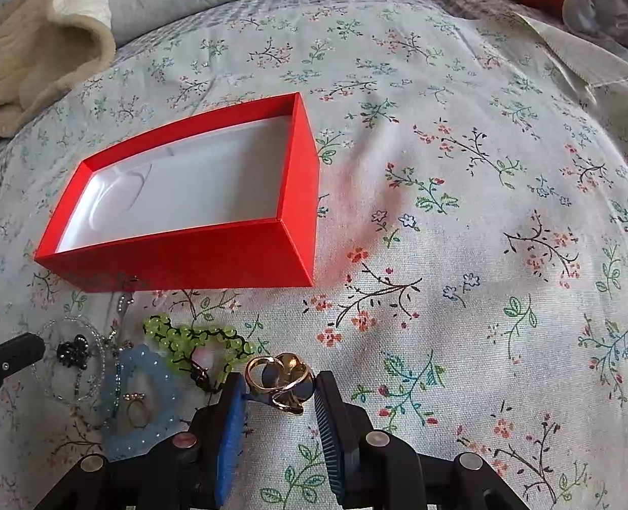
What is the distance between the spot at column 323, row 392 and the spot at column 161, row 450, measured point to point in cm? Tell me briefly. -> Approximately 5.8 centimeters.
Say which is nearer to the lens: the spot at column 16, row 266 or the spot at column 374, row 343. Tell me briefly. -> The spot at column 374, row 343, I think.
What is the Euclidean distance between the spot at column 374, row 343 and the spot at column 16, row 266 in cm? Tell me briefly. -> Around 37.6 centimeters.
